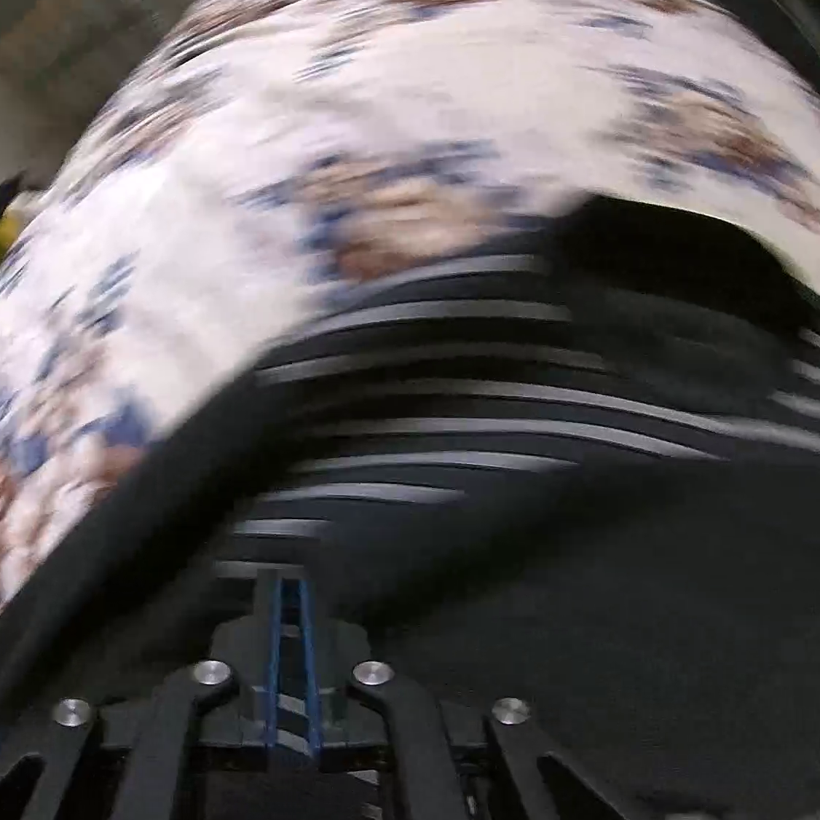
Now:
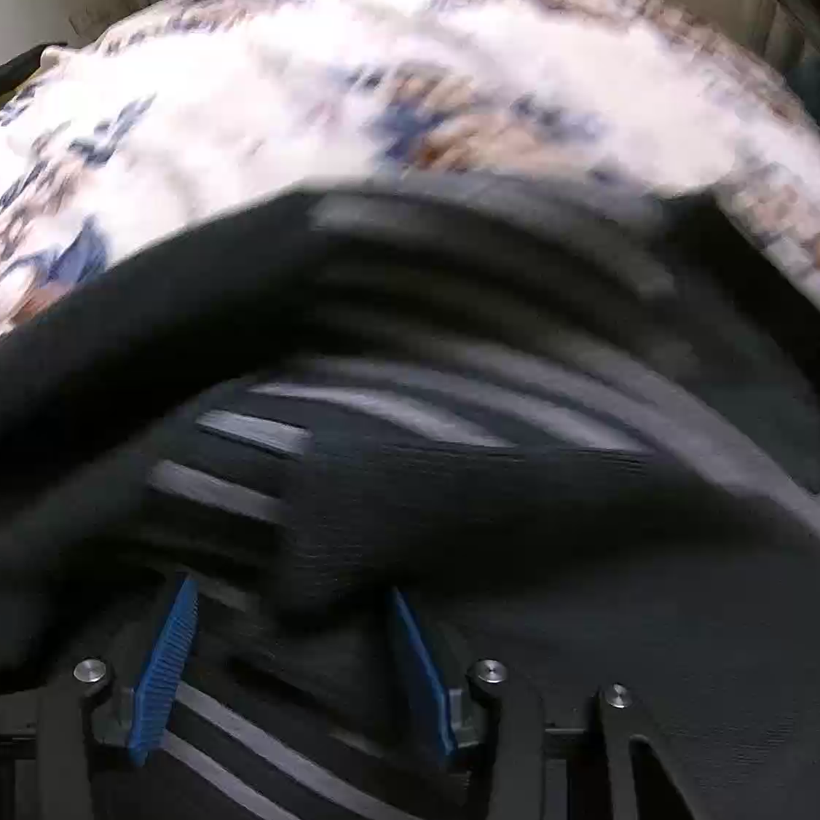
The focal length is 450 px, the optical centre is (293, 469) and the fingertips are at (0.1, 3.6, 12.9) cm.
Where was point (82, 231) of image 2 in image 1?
[128, 399]
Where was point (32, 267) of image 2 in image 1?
[96, 433]
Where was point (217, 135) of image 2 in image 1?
[193, 289]
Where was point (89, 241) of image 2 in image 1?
[136, 406]
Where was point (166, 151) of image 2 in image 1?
[164, 312]
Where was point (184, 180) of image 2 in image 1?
[187, 337]
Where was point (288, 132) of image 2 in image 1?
[243, 269]
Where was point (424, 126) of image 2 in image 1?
[345, 220]
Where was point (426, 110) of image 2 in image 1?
[342, 204]
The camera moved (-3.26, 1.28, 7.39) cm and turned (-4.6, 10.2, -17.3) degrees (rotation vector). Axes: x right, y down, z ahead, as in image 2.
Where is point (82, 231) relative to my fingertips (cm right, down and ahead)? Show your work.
In image 1: (128, 399)
Lens distortion: too large to triangulate
Depth by eye: about 19.5 cm
Right of the camera: about -11.2 cm
Down from the camera: about -12.6 cm
Offset = (right, down, depth) - fingertips = (-11.2, -12.6, 19.5) - (0.1, 3.6, 12.9) = (-11.3, -16.2, 6.6) cm
Between the fingers? no
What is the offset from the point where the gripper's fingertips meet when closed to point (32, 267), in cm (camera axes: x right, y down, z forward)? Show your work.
In image 1: (96, 433)
Lens distortion: too large to triangulate
Depth by eye: about 19.7 cm
Right of the camera: about -14.3 cm
Down from the camera: about -11.0 cm
Offset = (right, down, depth) - fingertips = (-14.3, -11.0, 19.7) - (0.1, 3.6, 12.9) = (-14.4, -14.6, 6.8) cm
Between the fingers? no
